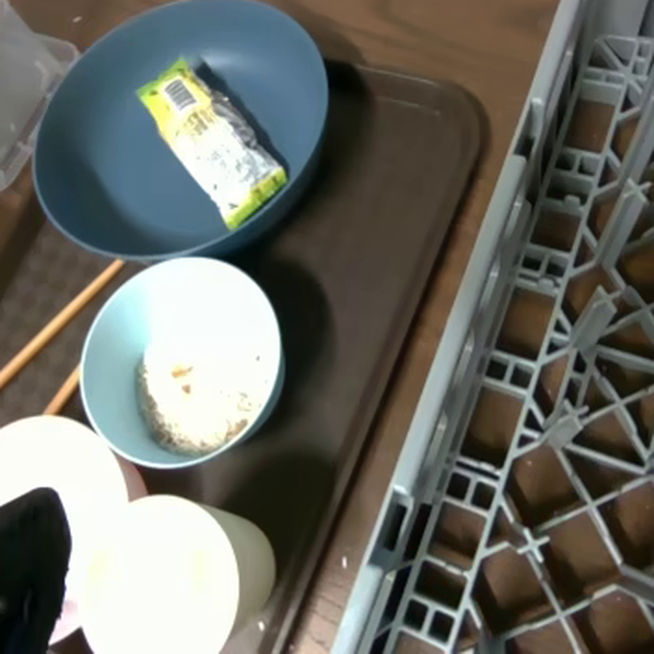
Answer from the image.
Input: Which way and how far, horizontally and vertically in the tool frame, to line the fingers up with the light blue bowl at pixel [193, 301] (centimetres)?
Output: To center the light blue bowl at pixel [193, 301] on the tool axis, the gripper moves 9.9 cm left and 7.1 cm down.
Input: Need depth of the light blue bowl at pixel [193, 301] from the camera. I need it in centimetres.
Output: Along the camera's viewing axis, the light blue bowl at pixel [193, 301] is 36.5 cm out.
